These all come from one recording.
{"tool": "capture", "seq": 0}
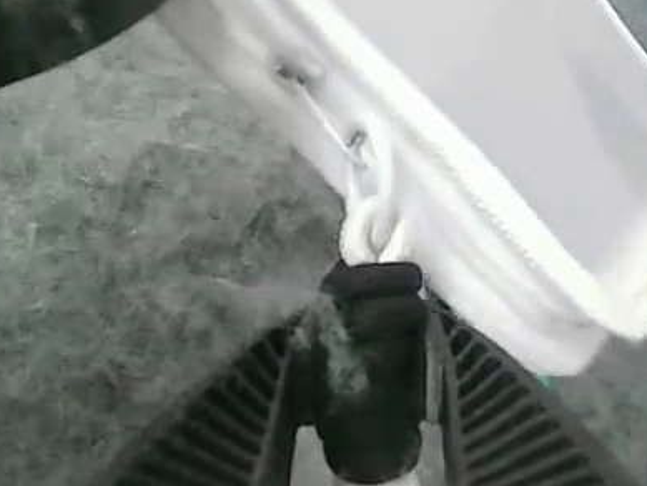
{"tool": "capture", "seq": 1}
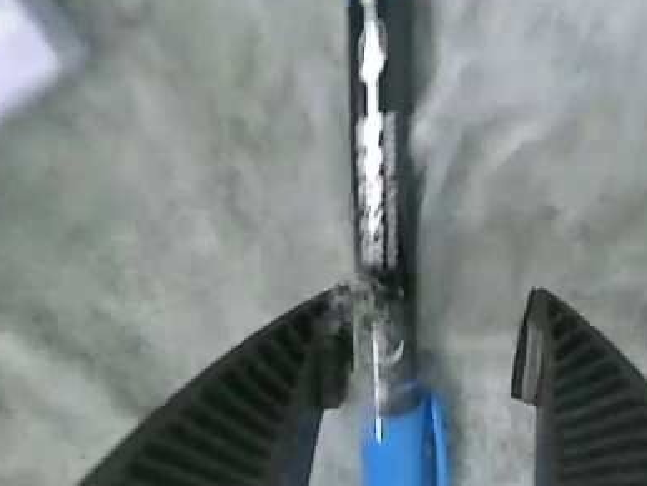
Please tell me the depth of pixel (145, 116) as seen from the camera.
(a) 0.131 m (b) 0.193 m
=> a
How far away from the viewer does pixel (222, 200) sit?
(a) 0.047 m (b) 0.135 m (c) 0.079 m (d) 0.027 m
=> b
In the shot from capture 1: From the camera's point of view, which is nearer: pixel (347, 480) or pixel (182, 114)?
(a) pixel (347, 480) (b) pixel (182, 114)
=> b
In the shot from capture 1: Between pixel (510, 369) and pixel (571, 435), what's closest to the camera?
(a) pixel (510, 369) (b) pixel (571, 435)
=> b
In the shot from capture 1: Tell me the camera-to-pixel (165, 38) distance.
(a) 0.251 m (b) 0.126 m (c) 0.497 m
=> b
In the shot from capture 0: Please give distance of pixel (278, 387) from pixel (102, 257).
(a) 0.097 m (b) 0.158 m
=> b
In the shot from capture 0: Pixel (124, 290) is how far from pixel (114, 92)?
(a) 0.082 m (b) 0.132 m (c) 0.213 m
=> a
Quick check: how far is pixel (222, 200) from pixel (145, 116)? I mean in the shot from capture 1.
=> 0.019 m
